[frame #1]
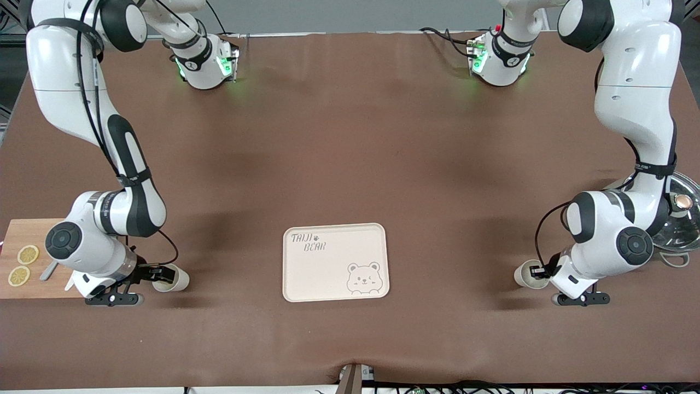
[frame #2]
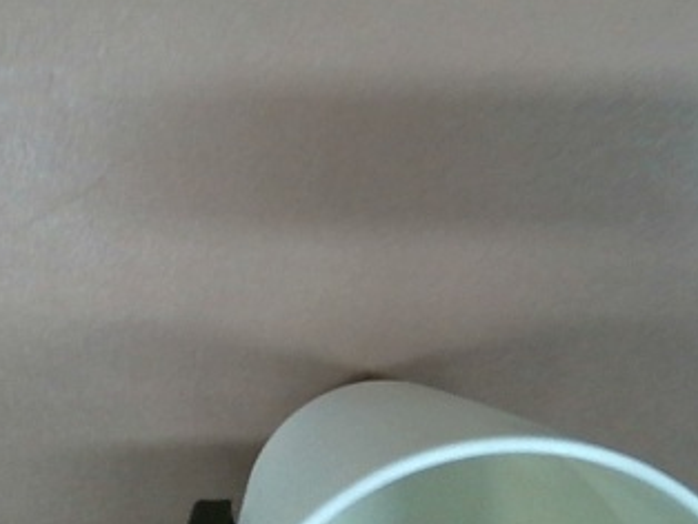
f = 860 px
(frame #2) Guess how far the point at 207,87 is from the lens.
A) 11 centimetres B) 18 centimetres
B

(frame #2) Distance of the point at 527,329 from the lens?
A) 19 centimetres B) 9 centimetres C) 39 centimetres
A

